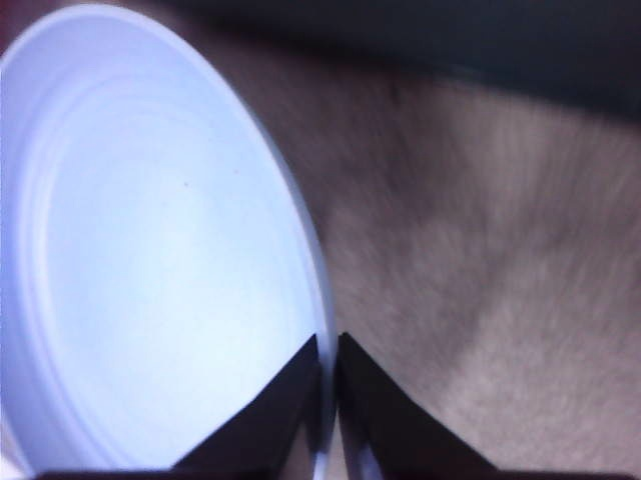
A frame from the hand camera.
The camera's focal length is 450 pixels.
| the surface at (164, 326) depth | 161mm |
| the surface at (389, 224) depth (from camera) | 169mm |
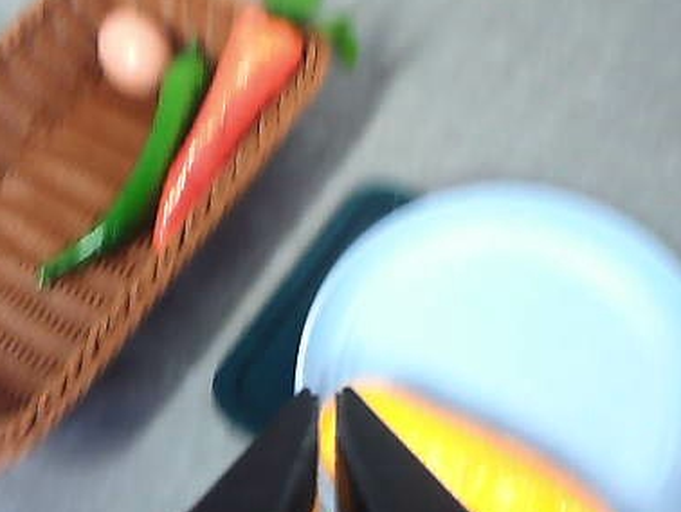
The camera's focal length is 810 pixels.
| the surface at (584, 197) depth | 464mm |
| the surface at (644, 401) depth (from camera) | 394mm |
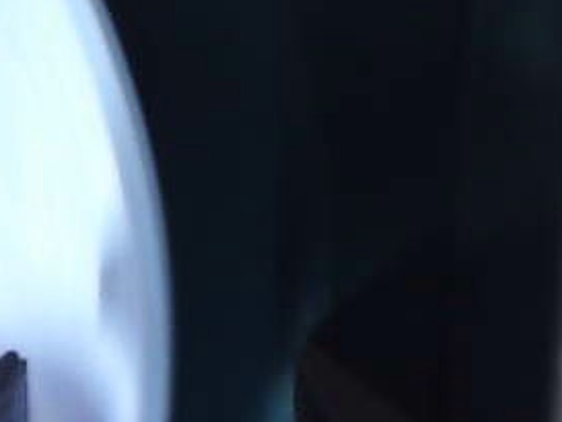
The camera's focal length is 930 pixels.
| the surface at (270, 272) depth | 131mm |
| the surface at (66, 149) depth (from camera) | 130mm |
